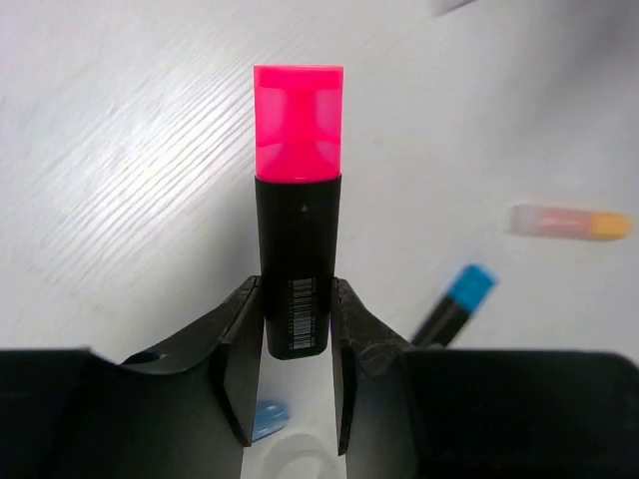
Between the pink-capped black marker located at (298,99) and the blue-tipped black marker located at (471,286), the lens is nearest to the pink-capped black marker.
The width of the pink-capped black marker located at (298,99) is 2.5 cm.
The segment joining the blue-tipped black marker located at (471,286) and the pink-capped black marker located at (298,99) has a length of 23.6 cm.
